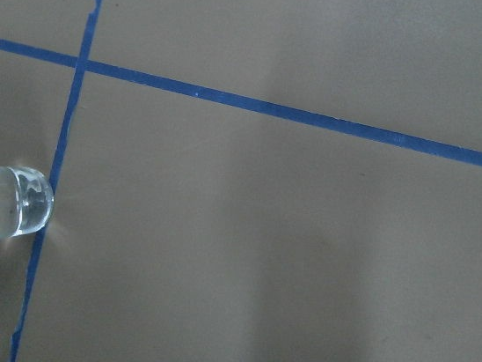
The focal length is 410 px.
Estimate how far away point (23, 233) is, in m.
0.348
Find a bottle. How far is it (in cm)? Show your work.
Location: (26, 192)
Opposite edges: (26, 167), (26, 232)
Apparent size = 232 − 167 = 65 px
Real size ≈ 5.6 cm
Distance = focal length × real size ÷ apparent size = 410 × 5.6 ÷ 65 = 35.3 cm
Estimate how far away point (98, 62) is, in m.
0.358
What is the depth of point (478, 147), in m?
0.298
